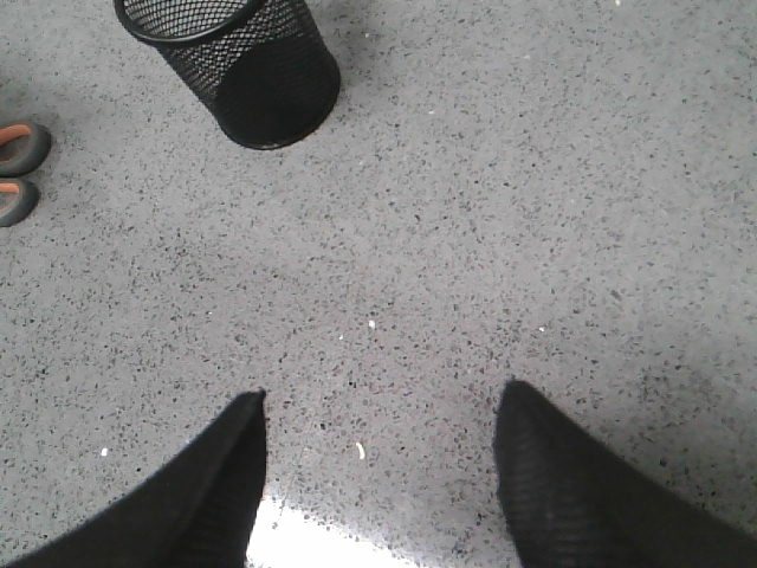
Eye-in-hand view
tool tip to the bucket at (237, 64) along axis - 20.9 centimeters.
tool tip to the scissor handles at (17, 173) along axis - 29.3 centimeters.
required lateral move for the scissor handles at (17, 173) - Left.
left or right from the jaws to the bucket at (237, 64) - Left.
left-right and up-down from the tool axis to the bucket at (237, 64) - Left by 7.0 centimeters, up by 6.6 centimeters.
